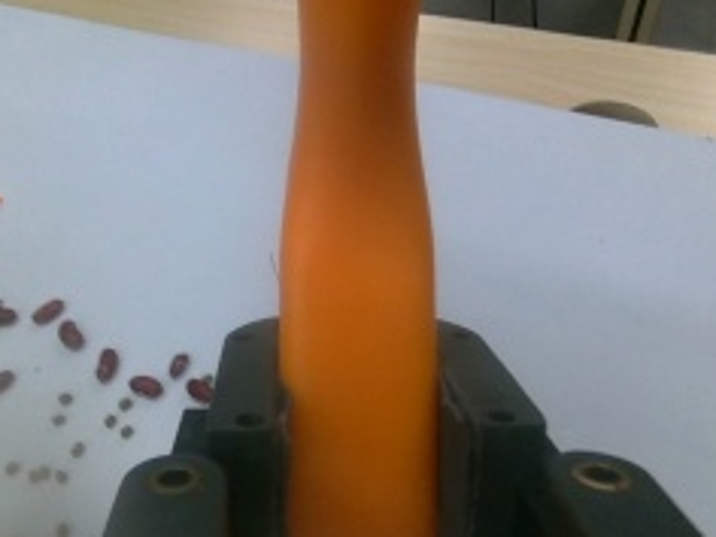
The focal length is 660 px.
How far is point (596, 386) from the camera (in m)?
0.241
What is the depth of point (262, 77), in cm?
39.4
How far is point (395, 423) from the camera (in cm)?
8.4
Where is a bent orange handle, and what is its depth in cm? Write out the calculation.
Location: (356, 265)
Edges: (280, 333), (432, 333)
Size in pixels = 432 - 280 = 152 px
Physical size ≈ 2.0 cm
Distance = focal length * physical size / size in pixels = 660 * 2.0 / 152 = 8.7 cm
